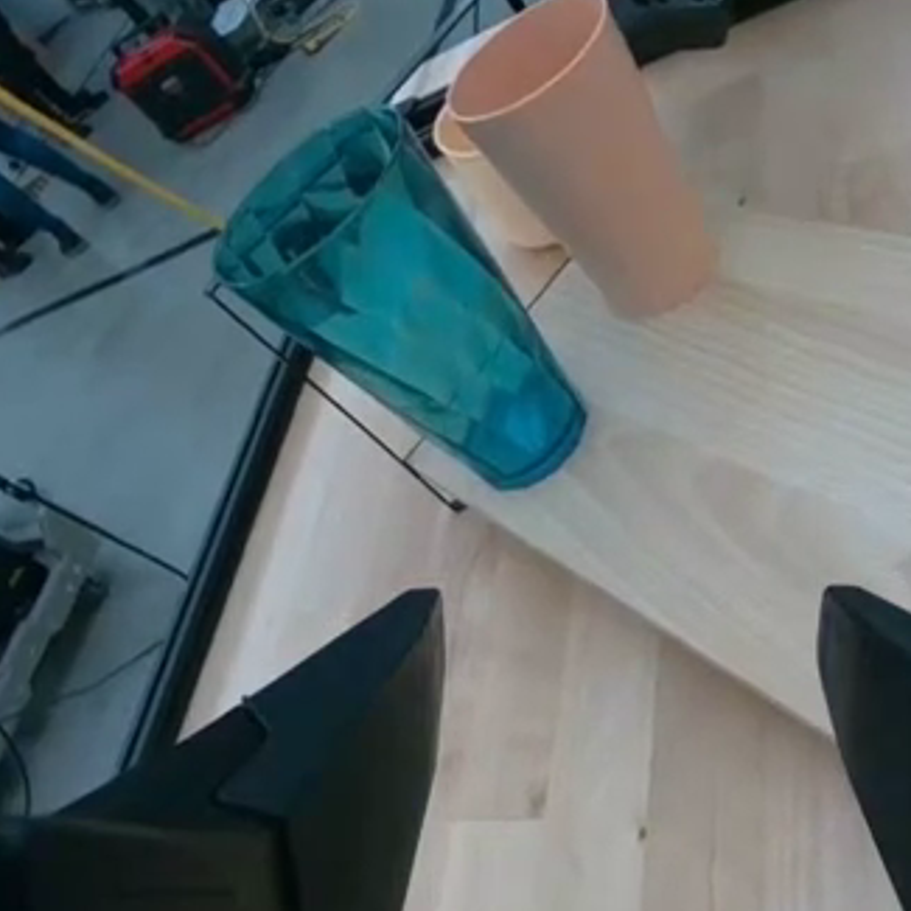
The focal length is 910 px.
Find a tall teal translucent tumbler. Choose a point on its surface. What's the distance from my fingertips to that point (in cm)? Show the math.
Where the fingertips would meet: at (638, 635), depth ≈ 11.0 cm
Tall teal translucent tumbler: at (357, 259), depth ≈ 30.6 cm
Forward = object depth - fingertip depth = 30.6 - 11.0 = 19.6 cm
Right of the fingertips ≈ -7.6 cm
Down from the fingertips ≈ -9.2 cm
Straight-line distance = √(forward² + right² + down²) = √(19.6² + (-7.6)² + (-9.2)²) = 22.9 cm
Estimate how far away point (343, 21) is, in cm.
381.7
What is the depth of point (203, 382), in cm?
259.8
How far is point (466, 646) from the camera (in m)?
0.438
